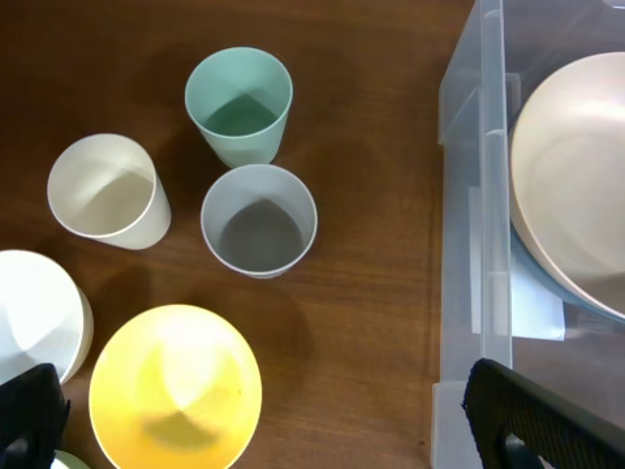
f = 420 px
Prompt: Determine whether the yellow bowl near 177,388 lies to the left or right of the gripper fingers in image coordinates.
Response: left

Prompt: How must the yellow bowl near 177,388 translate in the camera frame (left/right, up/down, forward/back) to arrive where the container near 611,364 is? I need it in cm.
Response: right 33.9 cm, up 2.1 cm and back 0.7 cm

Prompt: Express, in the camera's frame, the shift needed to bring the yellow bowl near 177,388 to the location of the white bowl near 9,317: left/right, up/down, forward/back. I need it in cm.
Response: left 14.7 cm, up 5.2 cm and forward 2.1 cm

